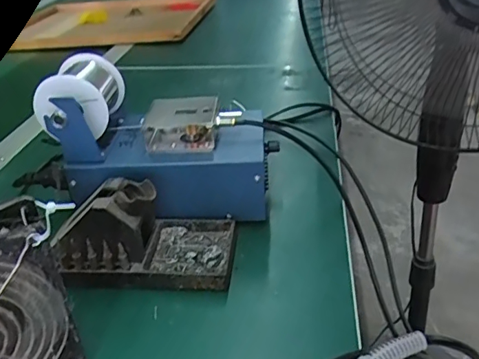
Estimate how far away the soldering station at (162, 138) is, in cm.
46.7
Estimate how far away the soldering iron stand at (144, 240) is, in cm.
41.2
